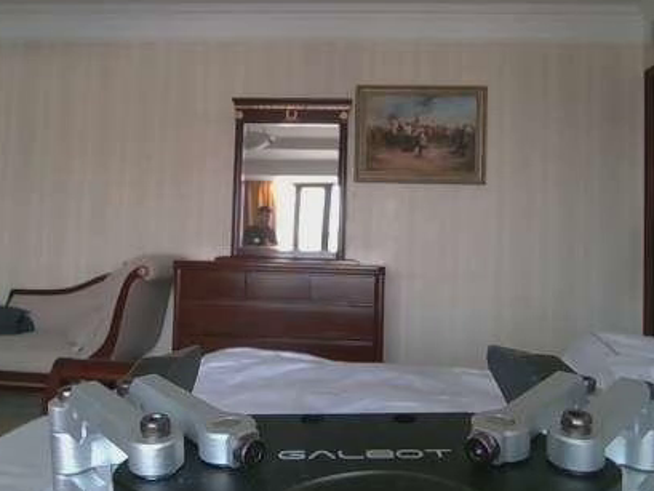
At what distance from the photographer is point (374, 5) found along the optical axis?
12.086 ft

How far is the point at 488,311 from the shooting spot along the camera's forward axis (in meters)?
3.665

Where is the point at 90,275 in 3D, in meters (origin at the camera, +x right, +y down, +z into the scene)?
(-1.433, 0.181, 3.782)

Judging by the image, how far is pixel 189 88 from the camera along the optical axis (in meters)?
3.769

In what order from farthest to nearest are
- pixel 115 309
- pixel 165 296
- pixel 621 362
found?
pixel 165 296, pixel 115 309, pixel 621 362

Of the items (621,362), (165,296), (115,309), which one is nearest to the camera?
(621,362)

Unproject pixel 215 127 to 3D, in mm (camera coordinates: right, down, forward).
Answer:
(-677, -717, 3758)

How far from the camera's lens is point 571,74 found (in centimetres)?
365.1

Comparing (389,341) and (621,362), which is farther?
(389,341)

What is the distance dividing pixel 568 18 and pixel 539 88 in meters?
0.452

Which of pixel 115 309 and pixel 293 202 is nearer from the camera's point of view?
pixel 115 309

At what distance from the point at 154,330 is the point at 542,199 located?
2.341 metres

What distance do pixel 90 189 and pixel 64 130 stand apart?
1.333ft

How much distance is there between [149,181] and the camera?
3774 millimetres

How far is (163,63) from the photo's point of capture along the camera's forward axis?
3778mm

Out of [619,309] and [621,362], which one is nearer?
[621,362]

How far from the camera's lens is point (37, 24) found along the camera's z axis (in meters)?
3.817

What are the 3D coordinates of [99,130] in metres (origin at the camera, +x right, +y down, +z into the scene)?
(-1.394, -0.708, 3.792)

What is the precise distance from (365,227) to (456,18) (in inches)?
53.47

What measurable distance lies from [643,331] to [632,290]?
240mm

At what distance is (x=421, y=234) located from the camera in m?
3.690

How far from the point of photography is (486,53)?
3680mm

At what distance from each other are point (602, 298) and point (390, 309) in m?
1.198
